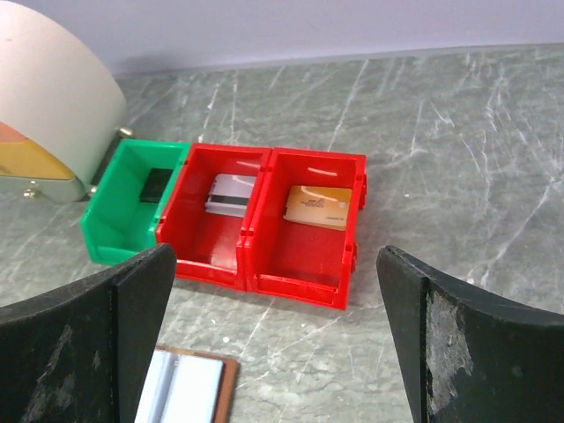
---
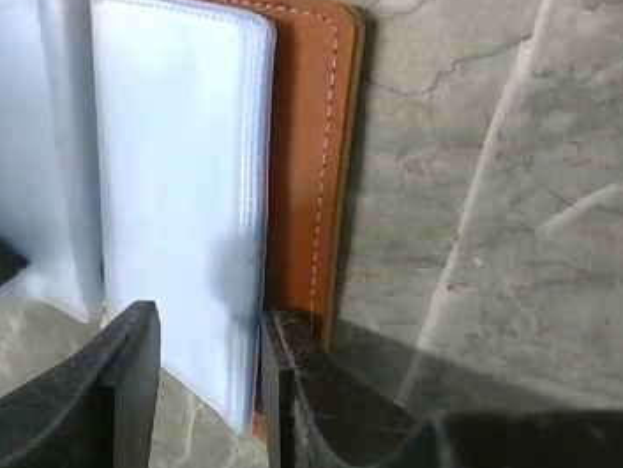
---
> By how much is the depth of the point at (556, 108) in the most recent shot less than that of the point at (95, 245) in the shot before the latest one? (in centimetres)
37.3 cm.
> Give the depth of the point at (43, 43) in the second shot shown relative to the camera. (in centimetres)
16.1 cm.
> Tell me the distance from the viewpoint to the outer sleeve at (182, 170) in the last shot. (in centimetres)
15.0 cm.
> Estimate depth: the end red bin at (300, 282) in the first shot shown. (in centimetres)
39.6 cm.
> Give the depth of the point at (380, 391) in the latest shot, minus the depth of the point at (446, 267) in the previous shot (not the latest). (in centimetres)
-27.4 cm.
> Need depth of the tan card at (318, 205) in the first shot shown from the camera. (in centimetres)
47.6 cm.
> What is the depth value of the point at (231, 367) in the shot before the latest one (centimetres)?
40.6 cm.
